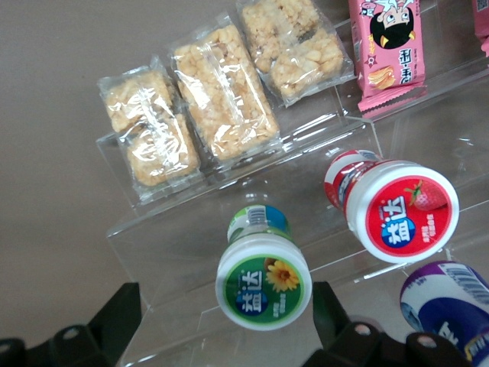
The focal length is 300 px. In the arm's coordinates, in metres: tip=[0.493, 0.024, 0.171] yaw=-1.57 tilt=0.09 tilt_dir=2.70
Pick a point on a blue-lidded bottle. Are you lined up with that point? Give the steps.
Blue-lidded bottle: pixel (447, 302)
Where the gripper would land: (231, 274)
Offset right in the image ≈ 0.113 m
Offset up in the image ≈ -0.010 m
Image right, in the arm's axes = (cos(yaw), sin(yaw)) = (cos(-1.57), sin(-1.57)) = (0.001, -1.000)
Image up, in the arm's axes = (-sin(yaw), cos(yaw)) = (1.000, 0.001)
Move = offset right · image right + offset up · image up = 0.113 · (0.001, -1.000) + (-0.010) · (1.000, 0.001) = (-0.010, -0.113) m
Goal = tip + move = (0.493, 0.024) + (-0.010, -0.113) = (0.483, -0.089) m
Length of the move = √((-0.010)² + (-0.113)²) = 0.113 m
Lined up (within 0.02 m)? 0.113 ≥ 0.02, so no
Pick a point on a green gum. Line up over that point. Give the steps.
Green gum: pixel (263, 279)
Where the gripper would land: (231, 274)
Offset right in the image ≈ 0.018 m
Offset up in the image ≈ -0.003 m
Image right, in the arm's axes = (cos(yaw), sin(yaw)) = (cos(-1.57), sin(-1.57)) = (0.001, -1.000)
Image up, in the arm's axes = (-sin(yaw), cos(yaw)) = (1.000, 0.001)
Move = offset right · image right + offset up · image up = 0.018 · (0.001, -1.000) + (-0.003) · (1.000, 0.001) = (-0.003, -0.018) m
Goal = tip + move = (0.493, 0.024) + (-0.003, -0.018) = (0.490, 0.006) m
Length of the move = √((-0.003)² + (-0.018)²) = 0.018 m
Already lined up (within 0.02 m)? 0.018 < 0.02, so yes
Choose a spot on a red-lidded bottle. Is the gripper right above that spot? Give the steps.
Red-lidded bottle: pixel (401, 210)
Where the gripper would land: (231, 274)
Offset right in the image ≈ 0.090 m
Offset up in the image ≈ 0.036 m
Image right, in the arm's axes = (cos(yaw), sin(yaw)) = (cos(-1.57), sin(-1.57)) = (0.001, -1.000)
Image up, in the arm's axes = (-sin(yaw), cos(yaw)) = (1.000, 0.001)
Move = offset right · image right + offset up · image up = 0.090 · (0.001, -1.000) + 0.036 · (1.000, 0.001) = (0.036, -0.090) m
Goal = tip + move = (0.493, 0.024) + (0.036, -0.090) = (0.529, -0.066) m
Length of the move = √(0.036² + (-0.090)²) = 0.097 m
Lined up (within 0.02 m)? 0.097 ≥ 0.02, so no
